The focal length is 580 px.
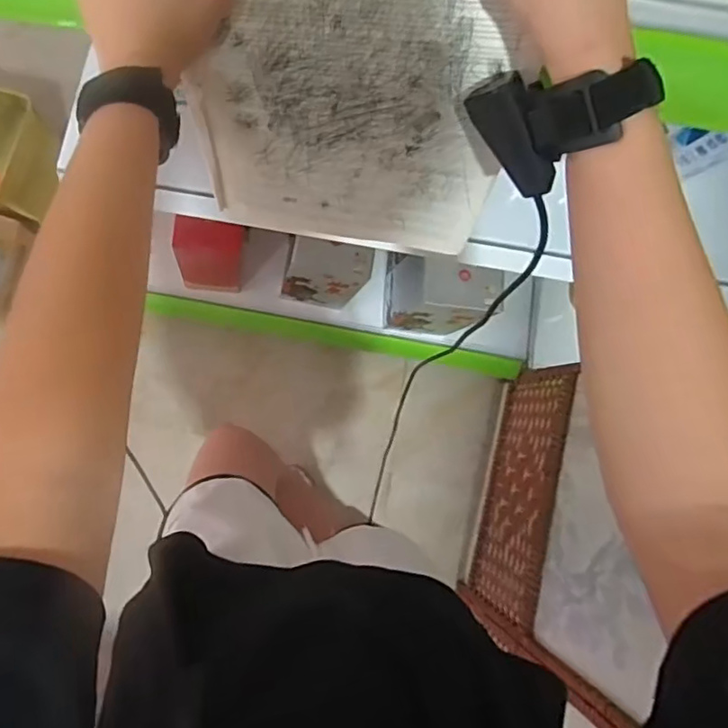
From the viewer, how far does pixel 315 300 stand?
119.9 cm

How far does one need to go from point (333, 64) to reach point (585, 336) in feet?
0.700

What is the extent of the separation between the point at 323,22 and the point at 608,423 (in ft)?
0.887

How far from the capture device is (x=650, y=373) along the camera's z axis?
0.320 meters

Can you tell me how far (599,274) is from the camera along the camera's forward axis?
0.326 m

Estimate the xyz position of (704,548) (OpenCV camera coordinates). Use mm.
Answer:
(147, 78, 309)

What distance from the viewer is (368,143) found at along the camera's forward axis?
15.23 inches

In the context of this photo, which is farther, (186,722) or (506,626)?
(506,626)

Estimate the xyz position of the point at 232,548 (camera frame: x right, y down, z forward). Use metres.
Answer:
(-0.141, 0.185, 0.608)

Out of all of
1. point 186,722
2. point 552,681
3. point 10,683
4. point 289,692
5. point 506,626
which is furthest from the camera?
point 506,626

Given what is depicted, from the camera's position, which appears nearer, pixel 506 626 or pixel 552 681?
pixel 552 681

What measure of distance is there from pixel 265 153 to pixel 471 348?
78.7cm

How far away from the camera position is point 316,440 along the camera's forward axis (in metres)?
1.385

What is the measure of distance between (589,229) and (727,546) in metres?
0.156

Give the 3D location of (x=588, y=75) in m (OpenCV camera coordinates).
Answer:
(0.105, -0.141, 0.286)

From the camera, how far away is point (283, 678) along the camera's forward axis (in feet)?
1.403

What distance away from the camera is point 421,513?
55.60 inches

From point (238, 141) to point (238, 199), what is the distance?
0.074m

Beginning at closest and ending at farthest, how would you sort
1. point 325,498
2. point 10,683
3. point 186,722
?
point 10,683
point 186,722
point 325,498

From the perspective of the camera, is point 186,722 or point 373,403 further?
point 373,403

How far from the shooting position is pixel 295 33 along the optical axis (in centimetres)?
31.9

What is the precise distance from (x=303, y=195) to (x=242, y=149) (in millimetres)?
63

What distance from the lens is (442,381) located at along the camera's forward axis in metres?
1.414
